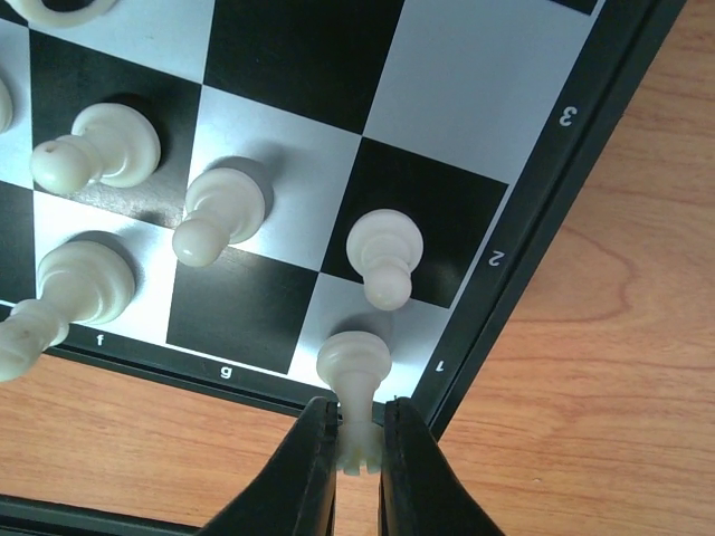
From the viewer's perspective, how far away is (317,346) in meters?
0.11

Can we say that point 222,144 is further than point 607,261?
No

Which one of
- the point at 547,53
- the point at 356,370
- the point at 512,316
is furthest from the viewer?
the point at 512,316

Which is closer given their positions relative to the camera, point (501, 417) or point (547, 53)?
point (547, 53)

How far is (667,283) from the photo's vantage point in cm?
11.6

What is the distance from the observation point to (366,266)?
0.284 feet

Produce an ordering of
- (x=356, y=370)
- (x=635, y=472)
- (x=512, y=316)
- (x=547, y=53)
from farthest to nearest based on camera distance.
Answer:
(x=635, y=472), (x=512, y=316), (x=356, y=370), (x=547, y=53)

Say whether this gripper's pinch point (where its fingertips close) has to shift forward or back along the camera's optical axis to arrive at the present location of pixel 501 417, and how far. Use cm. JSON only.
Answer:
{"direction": "forward", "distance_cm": 4.4}

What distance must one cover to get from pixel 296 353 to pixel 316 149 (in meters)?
0.05

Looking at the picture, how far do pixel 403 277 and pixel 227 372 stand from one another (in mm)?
61

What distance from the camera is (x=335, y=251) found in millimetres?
97

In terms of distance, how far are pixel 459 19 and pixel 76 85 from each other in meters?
0.07

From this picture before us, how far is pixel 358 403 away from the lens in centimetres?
9.4

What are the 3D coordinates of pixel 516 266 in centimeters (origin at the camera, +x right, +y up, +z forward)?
(3.6, 0.0, 9.8)

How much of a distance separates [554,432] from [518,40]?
0.396 feet

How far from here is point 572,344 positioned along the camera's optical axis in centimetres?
12.6

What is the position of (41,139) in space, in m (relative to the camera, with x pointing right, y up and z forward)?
(-0.063, 0.026, 0.087)

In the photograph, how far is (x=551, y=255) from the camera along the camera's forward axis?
114 mm

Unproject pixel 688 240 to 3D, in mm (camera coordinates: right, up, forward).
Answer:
(85, 6, 111)

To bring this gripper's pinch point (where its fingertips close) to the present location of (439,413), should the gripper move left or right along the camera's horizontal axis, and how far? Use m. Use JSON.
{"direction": "right", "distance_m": 0.021}

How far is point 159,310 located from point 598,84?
10.6cm

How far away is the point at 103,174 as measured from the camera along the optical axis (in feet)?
0.26

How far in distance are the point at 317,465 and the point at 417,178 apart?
0.186ft

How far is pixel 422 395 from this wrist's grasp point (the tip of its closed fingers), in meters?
0.03

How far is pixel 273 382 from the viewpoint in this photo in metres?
0.11

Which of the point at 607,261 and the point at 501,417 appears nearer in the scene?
the point at 607,261

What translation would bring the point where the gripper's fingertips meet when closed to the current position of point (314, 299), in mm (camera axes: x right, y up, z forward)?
(-11, 25, 7)
